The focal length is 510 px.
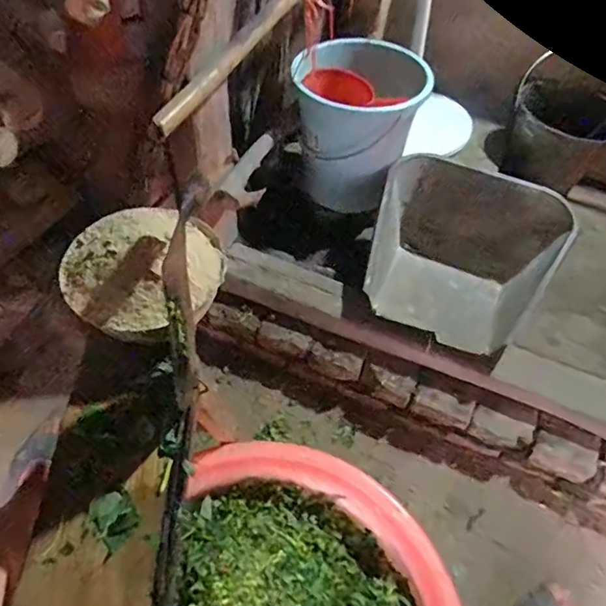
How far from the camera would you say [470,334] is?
1166mm

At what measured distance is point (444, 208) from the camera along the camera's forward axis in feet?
4.451

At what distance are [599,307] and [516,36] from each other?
2.778ft

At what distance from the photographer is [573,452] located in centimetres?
101.9

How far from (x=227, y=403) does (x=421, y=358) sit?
0.438 m

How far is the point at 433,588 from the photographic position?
0.776 meters

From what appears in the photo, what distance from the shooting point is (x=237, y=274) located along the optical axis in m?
1.138

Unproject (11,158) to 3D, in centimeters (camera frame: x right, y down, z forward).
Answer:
(-42.9, -21.3, 75.4)

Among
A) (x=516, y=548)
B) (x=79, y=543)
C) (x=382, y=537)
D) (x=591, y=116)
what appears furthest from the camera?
(x=591, y=116)

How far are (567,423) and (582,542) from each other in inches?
9.01

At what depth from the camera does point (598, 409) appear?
1.052 m

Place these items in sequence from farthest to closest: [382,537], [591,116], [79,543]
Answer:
1. [591,116]
2. [382,537]
3. [79,543]

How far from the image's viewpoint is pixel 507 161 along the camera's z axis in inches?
64.45

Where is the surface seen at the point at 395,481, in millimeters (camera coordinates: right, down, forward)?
(193, 375, 1072)

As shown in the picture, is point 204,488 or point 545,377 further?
point 545,377

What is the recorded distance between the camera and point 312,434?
44.78 inches

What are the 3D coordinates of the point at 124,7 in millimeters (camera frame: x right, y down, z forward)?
(-246, -409, 708)

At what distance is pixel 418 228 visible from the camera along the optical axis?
4.541ft

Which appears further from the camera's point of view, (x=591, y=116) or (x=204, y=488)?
(x=591, y=116)

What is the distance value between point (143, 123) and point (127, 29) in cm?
16.6

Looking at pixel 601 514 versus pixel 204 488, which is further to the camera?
pixel 601 514

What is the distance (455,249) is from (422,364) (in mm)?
440

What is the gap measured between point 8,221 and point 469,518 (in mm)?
994
